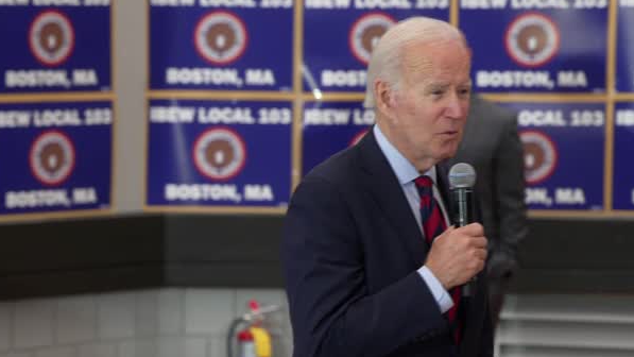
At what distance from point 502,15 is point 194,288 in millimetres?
1979

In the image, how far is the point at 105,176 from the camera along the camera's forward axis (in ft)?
43.9

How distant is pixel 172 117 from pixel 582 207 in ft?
6.44

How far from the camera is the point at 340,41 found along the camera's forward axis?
1340 cm

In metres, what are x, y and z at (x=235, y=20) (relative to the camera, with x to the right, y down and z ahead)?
(-0.38, -0.74, 13.54)

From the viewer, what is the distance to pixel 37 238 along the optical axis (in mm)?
13030

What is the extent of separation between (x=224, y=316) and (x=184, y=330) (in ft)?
0.68

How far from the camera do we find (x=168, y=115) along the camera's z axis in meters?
13.5

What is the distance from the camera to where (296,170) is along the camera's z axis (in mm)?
13570

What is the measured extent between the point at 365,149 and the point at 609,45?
289 inches

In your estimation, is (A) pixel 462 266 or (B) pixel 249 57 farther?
(B) pixel 249 57

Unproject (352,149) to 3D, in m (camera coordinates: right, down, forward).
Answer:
(0.07, -0.06, 6.05)

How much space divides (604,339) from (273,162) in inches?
69.9

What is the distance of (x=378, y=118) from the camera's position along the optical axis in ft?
19.9

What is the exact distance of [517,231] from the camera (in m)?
12.1

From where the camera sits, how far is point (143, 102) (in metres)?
13.5

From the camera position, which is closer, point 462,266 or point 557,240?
point 462,266

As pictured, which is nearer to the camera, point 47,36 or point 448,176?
point 448,176

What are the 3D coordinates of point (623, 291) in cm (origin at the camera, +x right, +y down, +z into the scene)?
(143, 53, 1345)

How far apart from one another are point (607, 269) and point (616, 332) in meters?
0.34

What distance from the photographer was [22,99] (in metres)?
12.9
